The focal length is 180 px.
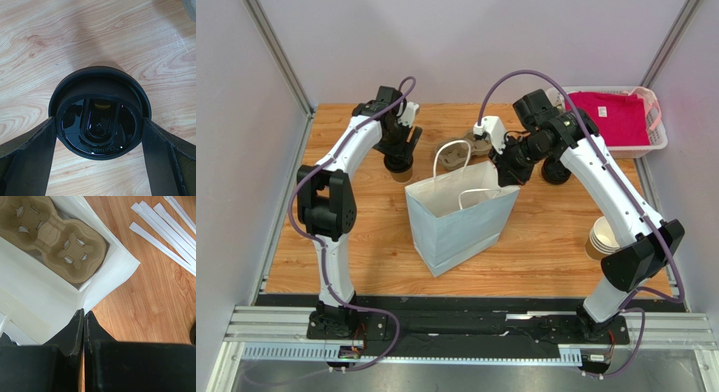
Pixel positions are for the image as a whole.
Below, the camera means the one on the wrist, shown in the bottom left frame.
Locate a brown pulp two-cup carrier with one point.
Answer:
(49, 236)

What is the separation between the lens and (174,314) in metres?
0.401

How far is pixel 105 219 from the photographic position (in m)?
0.356

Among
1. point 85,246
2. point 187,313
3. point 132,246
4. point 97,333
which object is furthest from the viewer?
point 187,313

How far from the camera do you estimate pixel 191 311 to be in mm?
398

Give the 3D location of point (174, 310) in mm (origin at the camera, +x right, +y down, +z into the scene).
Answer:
(166, 37, 399)

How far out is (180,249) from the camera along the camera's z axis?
1.196ft

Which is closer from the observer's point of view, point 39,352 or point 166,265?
point 39,352

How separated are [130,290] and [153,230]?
0.422 feet

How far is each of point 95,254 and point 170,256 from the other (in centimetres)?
15.5

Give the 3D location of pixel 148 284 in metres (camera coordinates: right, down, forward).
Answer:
(0.108, -0.020, 0.386)

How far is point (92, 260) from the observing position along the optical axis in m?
0.346

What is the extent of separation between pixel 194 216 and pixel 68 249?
0.251 meters

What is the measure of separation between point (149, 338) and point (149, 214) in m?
0.267

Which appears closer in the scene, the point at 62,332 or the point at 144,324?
the point at 62,332

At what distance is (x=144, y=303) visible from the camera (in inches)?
15.61

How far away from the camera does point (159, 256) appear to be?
1.218 ft

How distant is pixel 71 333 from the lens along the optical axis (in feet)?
0.299
